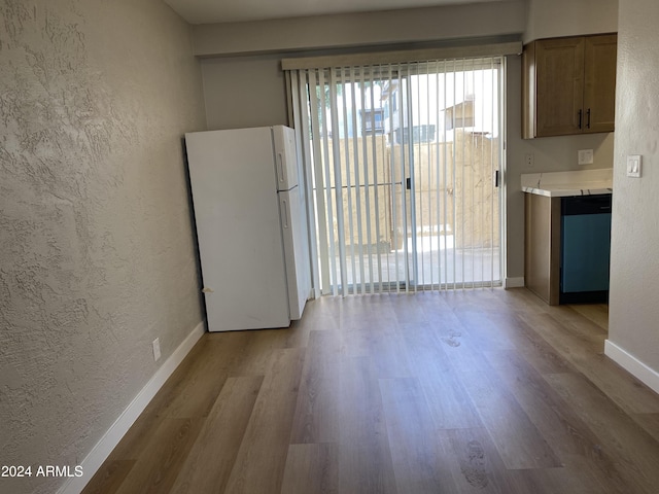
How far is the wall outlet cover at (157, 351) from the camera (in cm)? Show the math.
Opposite edges: (155, 338), (158, 360)
Actual size ≈ 13.5 cm
Size in the image = √((158 − 155)² + (360 − 338)²) = 22 px
Focal length ≈ 460 px
Depth = focal length × actual size / size in the image = 460 × 13.5 / 22 = 282.3 cm
